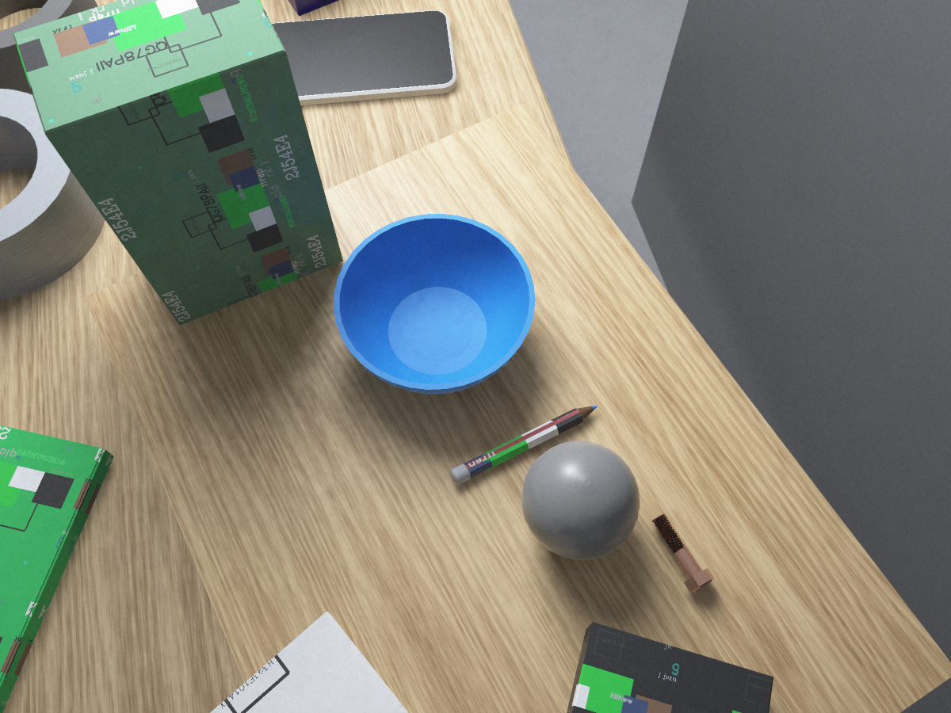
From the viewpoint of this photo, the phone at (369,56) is 54.9 centimeters away.
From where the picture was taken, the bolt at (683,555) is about 40.5 centimeters away.
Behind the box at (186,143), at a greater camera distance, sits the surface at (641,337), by 10.8 centimeters.
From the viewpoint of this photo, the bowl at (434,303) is 47.3 centimeters away.
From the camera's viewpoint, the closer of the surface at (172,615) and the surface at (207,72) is the surface at (207,72).
